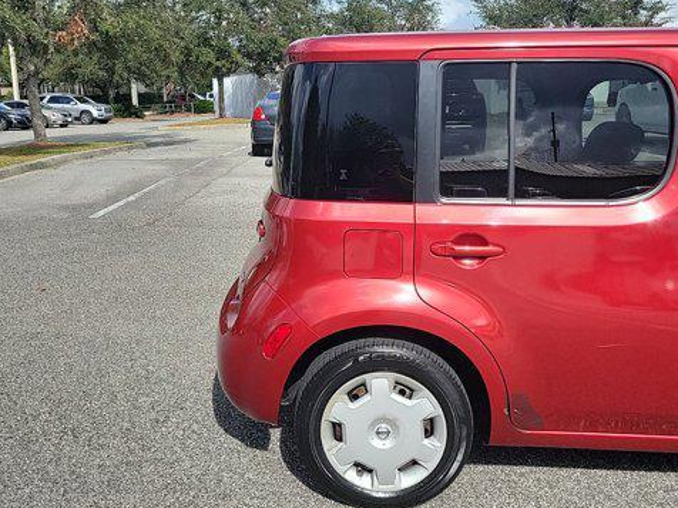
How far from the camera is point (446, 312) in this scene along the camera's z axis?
2.52 meters

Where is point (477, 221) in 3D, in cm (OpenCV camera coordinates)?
(51, -12, 249)

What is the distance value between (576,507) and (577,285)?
2.94 feet

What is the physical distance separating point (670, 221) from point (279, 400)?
5.24 feet

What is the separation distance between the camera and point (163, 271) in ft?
20.3

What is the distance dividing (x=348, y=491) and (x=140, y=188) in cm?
973

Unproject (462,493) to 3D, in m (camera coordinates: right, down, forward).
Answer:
(0.50, 0.96, 2.79)

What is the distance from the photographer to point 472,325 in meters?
2.53

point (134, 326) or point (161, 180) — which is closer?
point (134, 326)

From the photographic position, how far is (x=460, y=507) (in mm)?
2701

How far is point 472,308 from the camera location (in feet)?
8.29

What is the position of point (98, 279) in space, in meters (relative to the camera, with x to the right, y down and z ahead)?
(-2.10, 0.22, 5.87)

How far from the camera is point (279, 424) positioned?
299cm

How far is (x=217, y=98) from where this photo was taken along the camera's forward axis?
42063 mm

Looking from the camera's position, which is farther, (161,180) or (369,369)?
(161,180)

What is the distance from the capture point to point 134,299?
17.5 feet

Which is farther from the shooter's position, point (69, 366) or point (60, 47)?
point (60, 47)

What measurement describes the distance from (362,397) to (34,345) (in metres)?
2.69

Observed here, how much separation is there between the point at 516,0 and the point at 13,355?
42.3m

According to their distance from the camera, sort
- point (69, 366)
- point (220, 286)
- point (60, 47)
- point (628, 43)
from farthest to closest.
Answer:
point (60, 47) → point (220, 286) → point (69, 366) → point (628, 43)

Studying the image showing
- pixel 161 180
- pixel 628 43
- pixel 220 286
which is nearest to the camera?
pixel 628 43

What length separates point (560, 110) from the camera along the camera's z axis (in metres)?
2.50

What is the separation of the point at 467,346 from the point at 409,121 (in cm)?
87
